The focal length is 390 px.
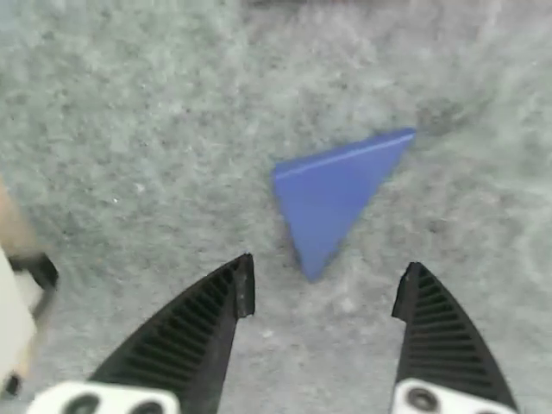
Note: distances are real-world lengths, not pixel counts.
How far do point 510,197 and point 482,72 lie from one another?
0.053 meters

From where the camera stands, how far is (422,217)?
15.6 cm

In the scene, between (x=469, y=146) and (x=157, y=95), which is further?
(x=469, y=146)

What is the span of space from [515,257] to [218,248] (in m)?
0.128

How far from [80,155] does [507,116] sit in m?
0.149

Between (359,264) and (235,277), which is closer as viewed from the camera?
(235,277)

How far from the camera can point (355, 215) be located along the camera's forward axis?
5.79 inches

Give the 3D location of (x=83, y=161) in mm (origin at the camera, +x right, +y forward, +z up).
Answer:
(-62, 130, 13)

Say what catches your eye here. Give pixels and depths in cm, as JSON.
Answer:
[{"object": "blue triangle", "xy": [336, 194], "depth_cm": 14.2}]

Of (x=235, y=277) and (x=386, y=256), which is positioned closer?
(x=235, y=277)

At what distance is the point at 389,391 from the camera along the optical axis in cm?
20.2

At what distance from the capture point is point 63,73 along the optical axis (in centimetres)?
11.8

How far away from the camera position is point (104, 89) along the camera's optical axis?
121 mm

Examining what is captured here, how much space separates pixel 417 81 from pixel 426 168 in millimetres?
33

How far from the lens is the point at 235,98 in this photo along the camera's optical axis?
12.7cm

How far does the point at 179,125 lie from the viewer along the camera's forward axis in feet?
0.423

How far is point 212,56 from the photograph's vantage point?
0.396 feet

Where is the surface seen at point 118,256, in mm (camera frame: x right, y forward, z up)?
(-57, 147, -20)
